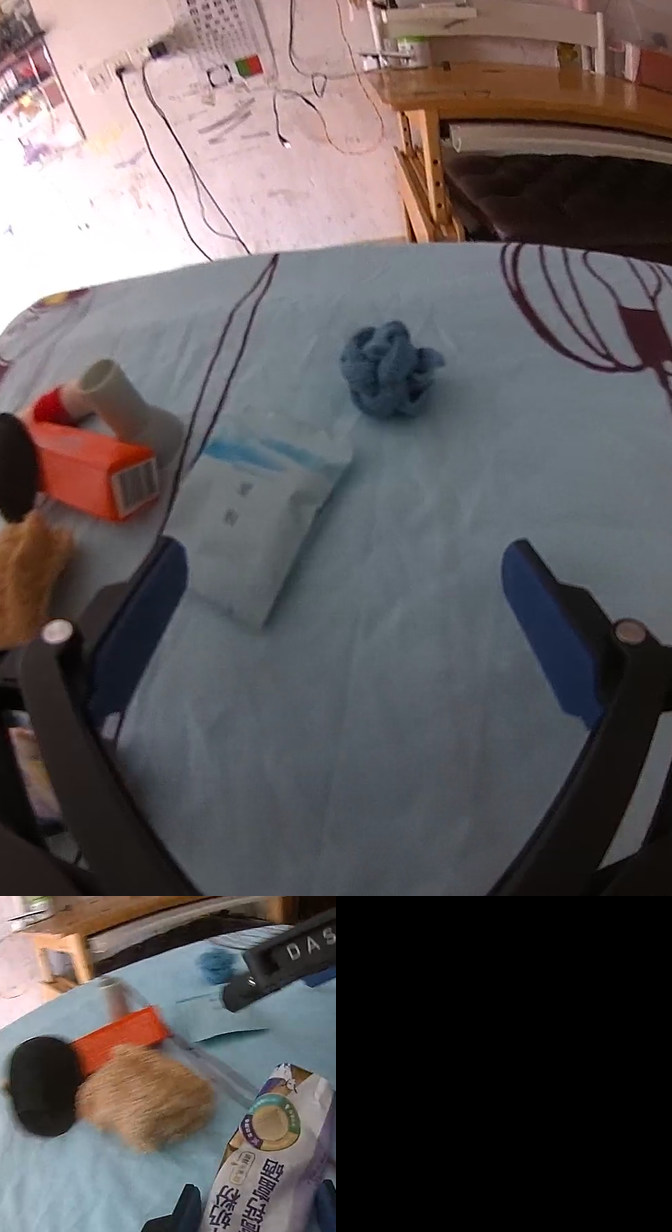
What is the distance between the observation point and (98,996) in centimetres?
30.2

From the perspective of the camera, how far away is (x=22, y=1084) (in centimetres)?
16.7

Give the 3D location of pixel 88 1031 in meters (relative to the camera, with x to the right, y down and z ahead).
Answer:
(-0.067, -0.028, 0.254)

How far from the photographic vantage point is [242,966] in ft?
0.987

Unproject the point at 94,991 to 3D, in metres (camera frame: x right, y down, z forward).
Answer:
(-0.078, -0.075, 0.315)

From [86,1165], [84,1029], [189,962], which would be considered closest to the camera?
[86,1165]

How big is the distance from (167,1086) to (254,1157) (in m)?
0.050

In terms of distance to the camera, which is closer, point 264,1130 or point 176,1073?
point 264,1130

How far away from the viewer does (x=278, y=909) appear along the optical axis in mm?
1341

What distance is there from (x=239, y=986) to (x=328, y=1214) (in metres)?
0.131

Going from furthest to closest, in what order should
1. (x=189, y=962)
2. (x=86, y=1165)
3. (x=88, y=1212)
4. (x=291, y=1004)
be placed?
(x=189, y=962) > (x=291, y=1004) > (x=86, y=1165) > (x=88, y=1212)

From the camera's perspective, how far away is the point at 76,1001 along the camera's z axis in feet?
1.007

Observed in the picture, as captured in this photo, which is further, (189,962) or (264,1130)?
(189,962)

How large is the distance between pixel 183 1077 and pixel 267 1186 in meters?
0.064

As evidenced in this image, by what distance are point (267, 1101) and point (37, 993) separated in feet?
4.887

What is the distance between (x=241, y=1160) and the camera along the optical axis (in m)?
0.107

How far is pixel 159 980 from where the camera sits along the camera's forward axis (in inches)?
11.97

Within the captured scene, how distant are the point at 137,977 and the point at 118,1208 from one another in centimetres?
24.4

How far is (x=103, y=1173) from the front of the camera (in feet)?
0.475

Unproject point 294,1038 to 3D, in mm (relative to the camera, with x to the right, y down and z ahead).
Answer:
(82, -19, 195)

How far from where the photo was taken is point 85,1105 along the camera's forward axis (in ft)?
0.506

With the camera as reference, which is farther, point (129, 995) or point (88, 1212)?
point (129, 995)

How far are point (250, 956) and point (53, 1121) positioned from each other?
0.133 metres
